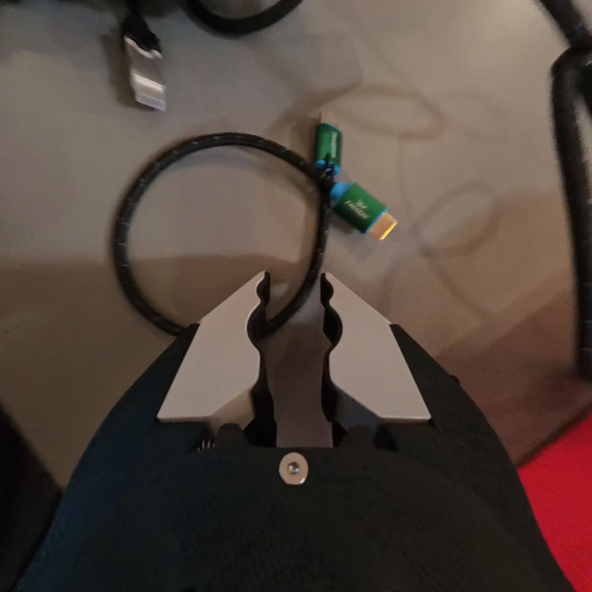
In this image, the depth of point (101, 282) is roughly 152 mm.
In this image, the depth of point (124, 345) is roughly 149 mm.
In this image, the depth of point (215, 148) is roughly 165 mm.
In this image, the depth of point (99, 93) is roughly 164 mm.
